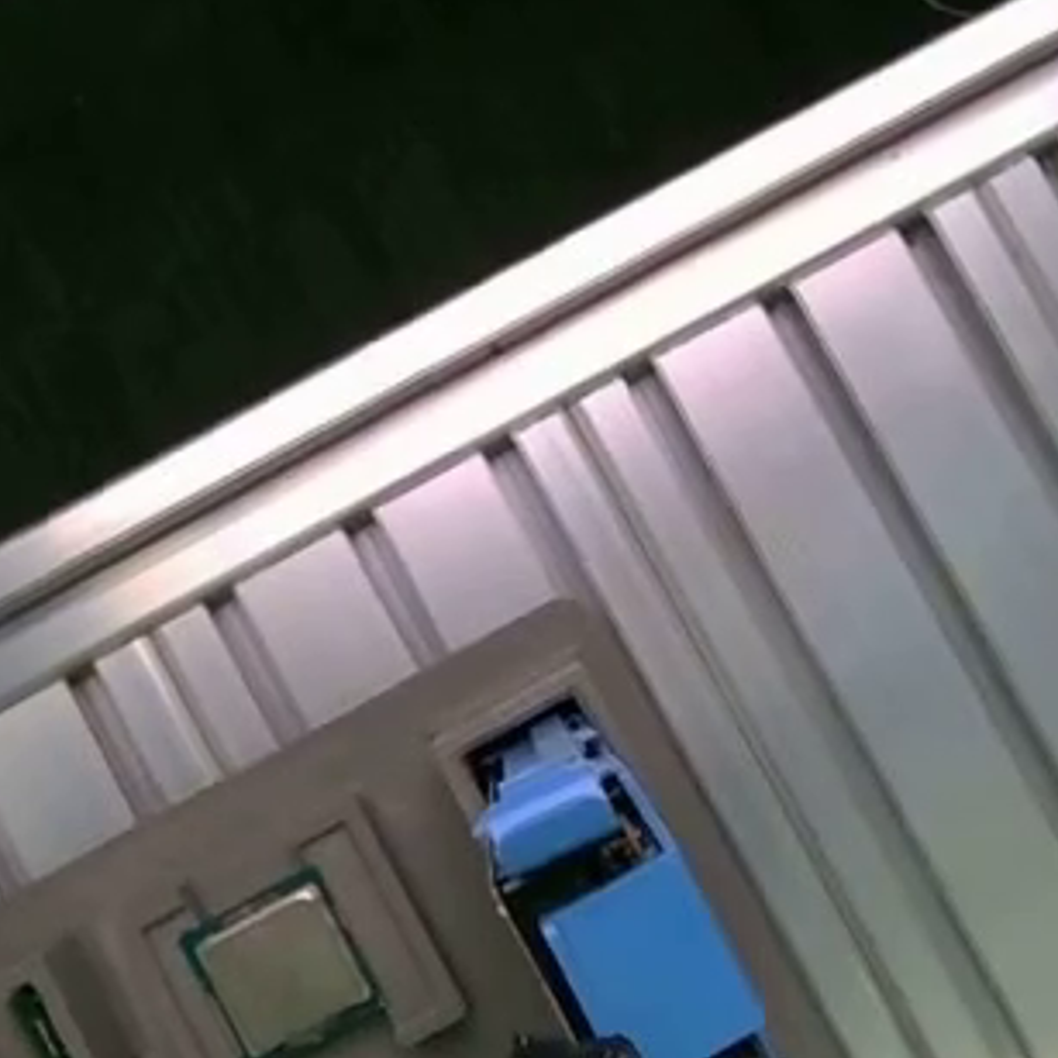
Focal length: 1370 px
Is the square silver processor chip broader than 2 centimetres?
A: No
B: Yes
B

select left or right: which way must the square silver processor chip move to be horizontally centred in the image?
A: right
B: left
A

